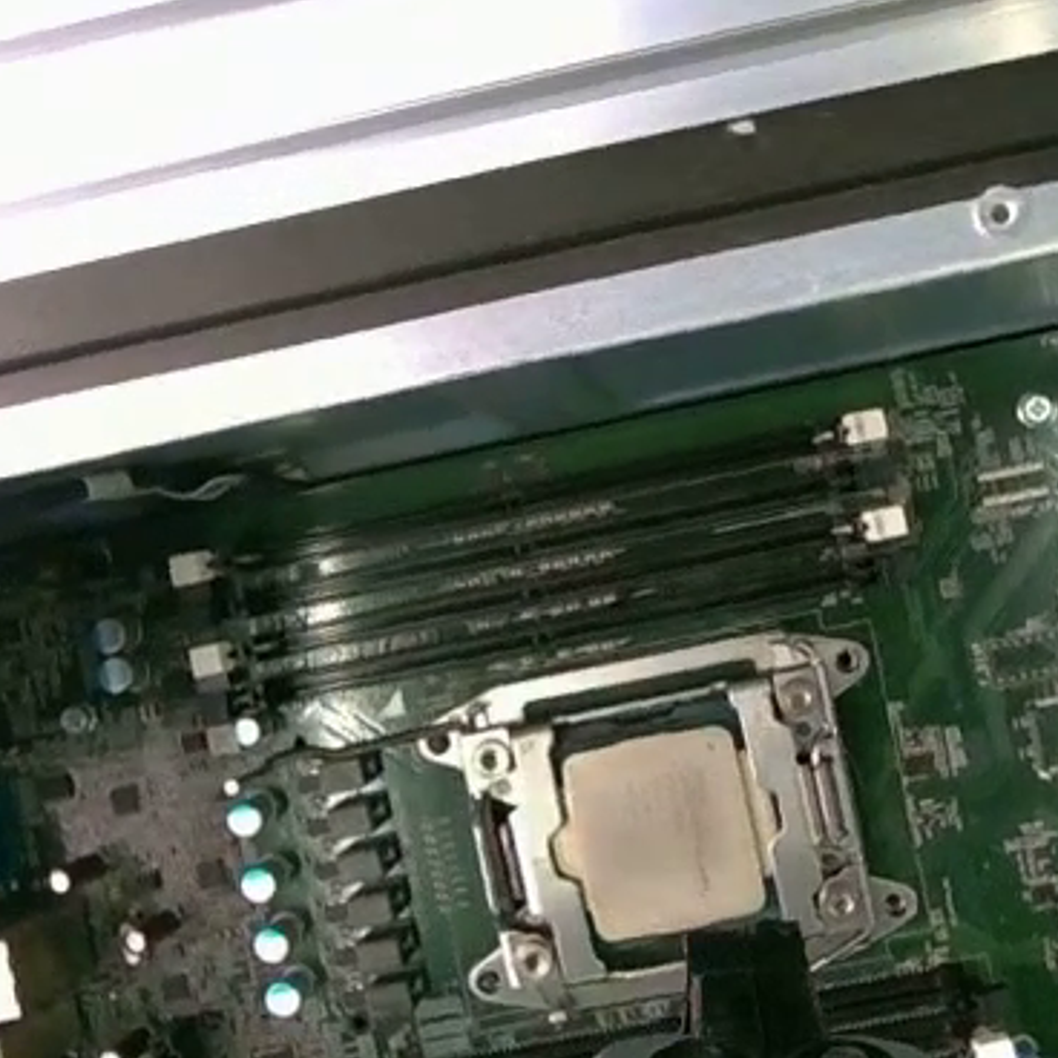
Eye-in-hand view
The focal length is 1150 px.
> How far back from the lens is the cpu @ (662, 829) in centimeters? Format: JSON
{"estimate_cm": 24.9}
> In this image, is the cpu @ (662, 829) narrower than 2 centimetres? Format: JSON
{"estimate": false}
